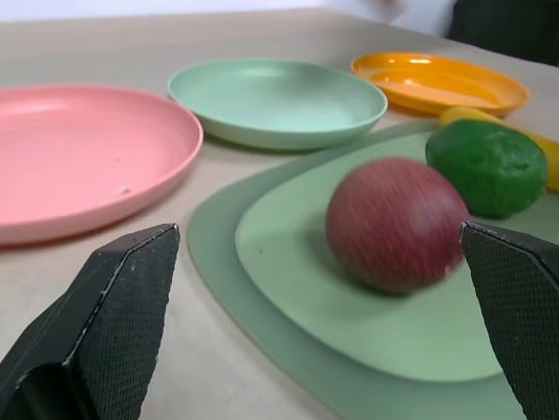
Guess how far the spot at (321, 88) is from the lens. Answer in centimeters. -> 43.1 cm
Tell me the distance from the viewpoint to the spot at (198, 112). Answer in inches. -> 11.9 in
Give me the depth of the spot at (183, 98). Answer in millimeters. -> 368 mm
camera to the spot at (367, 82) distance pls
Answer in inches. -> 15.4 in
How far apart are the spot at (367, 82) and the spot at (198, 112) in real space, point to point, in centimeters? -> 17.6 cm
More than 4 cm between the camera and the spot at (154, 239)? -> yep
